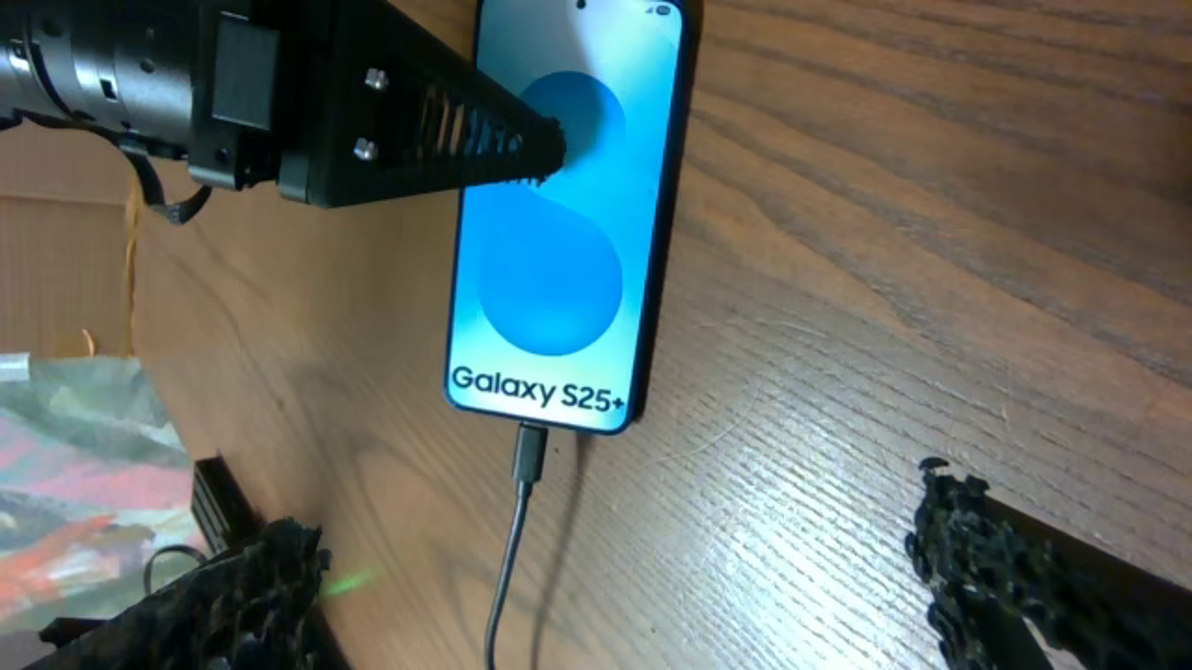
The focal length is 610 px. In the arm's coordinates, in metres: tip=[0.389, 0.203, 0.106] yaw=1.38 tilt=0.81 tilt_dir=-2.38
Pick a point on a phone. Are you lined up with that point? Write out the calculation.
Phone: pixel (561, 239)
Going straight down, the gripper lands at: (843, 450)
Gap right in the image ~ -0.095 m
Gap up in the image ~ 0.070 m
Image right, in the arm's axes = (cos(yaw), sin(yaw)) = (cos(1.38), sin(1.38)) = (0.190, 0.982)
Image up, in the arm's axes = (-sin(yaw), cos(yaw)) = (-0.982, 0.190)
Move = gap right * image right + gap up * image up = -0.095 * (0.190, 0.982) + 0.070 * (-0.982, 0.190) = (-0.087, -0.080) m
Target = tip + move = (0.389, 0.203) + (-0.087, -0.080) = (0.302, 0.123) m
Length of the move = sqrt((-0.087)**2 + (-0.080)**2) = 0.118 m
Lined up (within 0.02 m)? 0.118 >= 0.02, so no
